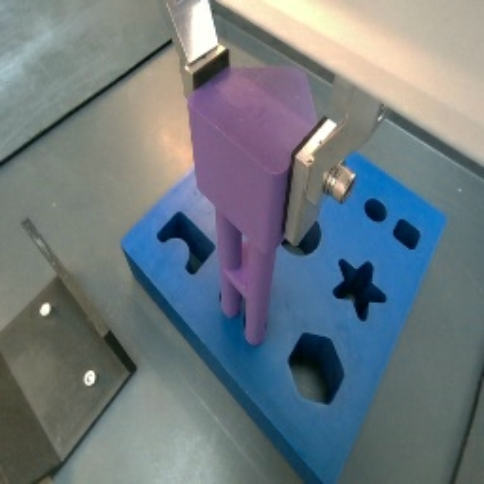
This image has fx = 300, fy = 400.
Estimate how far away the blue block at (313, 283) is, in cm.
27.0
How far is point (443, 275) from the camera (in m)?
0.32
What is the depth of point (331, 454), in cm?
20.2
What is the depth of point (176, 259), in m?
0.27
